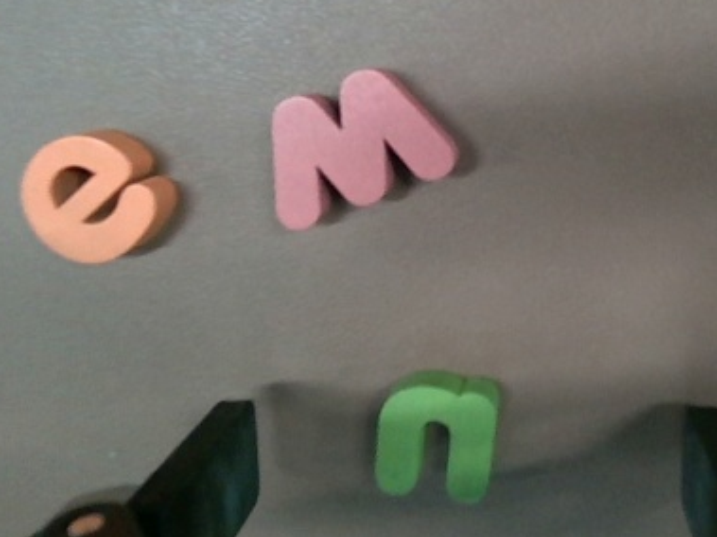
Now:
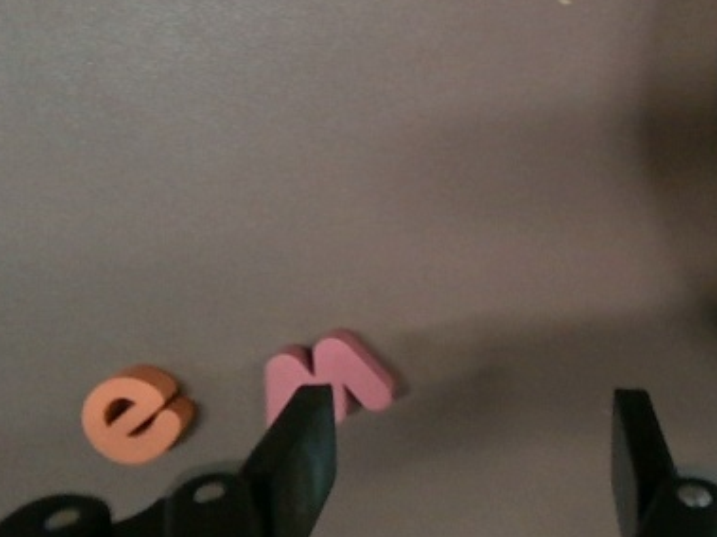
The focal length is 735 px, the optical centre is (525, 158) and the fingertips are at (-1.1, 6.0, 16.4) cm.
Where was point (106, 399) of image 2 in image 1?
[54, 167]
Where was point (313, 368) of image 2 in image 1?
[339, 118]
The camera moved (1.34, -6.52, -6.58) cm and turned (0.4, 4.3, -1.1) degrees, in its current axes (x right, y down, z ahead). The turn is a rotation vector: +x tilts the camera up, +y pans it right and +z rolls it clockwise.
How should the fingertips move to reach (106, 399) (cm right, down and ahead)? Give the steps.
Match in image 1: (54, 167)
Lens distortion: small
With the camera's turn undone = (54, 167) rotated by (-0.4, -4.3, 1.1) degrees = (-28, 163)
Disparity in y = 163 - 399 = -236 px
Pixels from centre = 163 - 158 = 5 px
Depth = (focal length · move down - pixels from centre · move ahead) / disparity = (735 · (-6.52) - 5 · (-6.58)) / (-236) = (-4792.2 - (-32.9)) / (-236) = -4759.3 / (-236) = 20.2 cm
Right of the camera = (x - centre x) · depth / focal length = (106 - 525) · 20.2 / 735 = -11.5 cm
Down from the camera = (y - centre y) · depth / focal length = (399 - 158) · 20.2 / 735 = 6.6 cm
From the fingertips = (right, down, depth) - fingertips = (-11.5, 6.6, 20.2) - (-1.1, 6.0, 16.4) = (-10.4, 0.6, 3.8) cm
Is that point where the fingertips would close? no
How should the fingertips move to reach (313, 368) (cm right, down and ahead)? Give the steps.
Match in image 1: (339, 118)
Lens distortion: small
With the camera's turn undone = (339, 118) rotated by (-0.4, -4.3, 1.1) degrees = (280, 118)
Disparity in y = 118 - 368 = -250 px
Pixels from centre = 118 - 158 = -40 px
Depth = (focal length · move down - pixels from centre · move ahead) / disparity = (735 · (-6.52) - (-40) · (-6.58)) / (-250) = (-4792.2 - 263.2) / (-250) = -5055.4 / (-250) = 20.2 cm
Right of the camera = (x - centre x) · depth / focal length = (313 - 525) · 20.2 / 735 = -5.8 cm
Down from the camera = (y - centre y) · depth / focal length = (368 - 158) · 20.2 / 735 = 5.8 cm
From the fingertips = (right, down, depth) - fingertips = (-5.8, 5.8, 20.2) - (-1.1, 6.0, 16.4) = (-4.7, -0.2, 3.8) cm
Is that point where the fingertips would close? no
